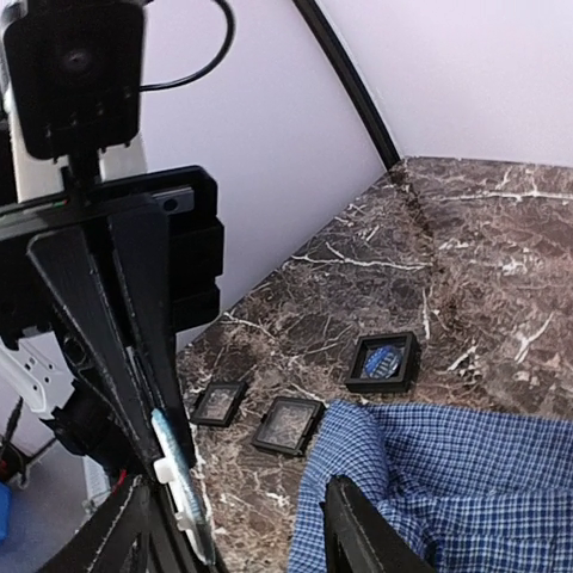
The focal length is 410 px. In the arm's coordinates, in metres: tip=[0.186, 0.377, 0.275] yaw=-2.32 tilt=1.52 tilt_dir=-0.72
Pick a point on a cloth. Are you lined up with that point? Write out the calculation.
Cloth: pixel (504, 470)
Going straight down, the gripper lands at: (239, 494)
Offset right in the image: about 0.098 m
Offset up in the image: about 0.100 m
Image right, in the arm's axes = (cos(yaw), sin(yaw)) = (cos(-2.32), sin(-2.32)) = (-0.681, -0.732)
Image up, in the arm's axes = (-sin(yaw), cos(yaw)) = (0.732, -0.681)
Move = offset right * image right + offset up * image up = 0.098 * (-0.681, -0.732) + 0.100 * (0.732, -0.681) = (0.006, -0.140) m
Target = tip + move = (0.186, 0.377) + (0.006, -0.140) = (0.192, 0.237) m
Length of the move = sqrt(0.006^2 + (-0.140)^2) = 0.140 m
Lined up (within 0.02 m)? 0.140 >= 0.02, so no
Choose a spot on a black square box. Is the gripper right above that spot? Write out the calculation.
Black square box: pixel (398, 381)
Going straight down, the gripper lands at: (239, 494)
Offset right in the image: about 0.044 m
Offset up in the image: about 0.231 m
Image right, in the arm's axes = (cos(yaw), sin(yaw)) = (cos(-2.32), sin(-2.32)) = (-0.681, -0.732)
Image up, in the arm's axes = (-sin(yaw), cos(yaw)) = (0.732, -0.681)
Move = offset right * image right + offset up * image up = 0.044 * (-0.681, -0.732) + 0.231 * (0.732, -0.681) = (0.139, -0.190) m
Target = tip + move = (0.186, 0.377) + (0.139, -0.190) = (0.325, 0.187) m
Length of the move = sqrt(0.139^2 + (-0.190)^2) = 0.235 m
Lined up (within 0.02 m)? 0.235 >= 0.02, so no
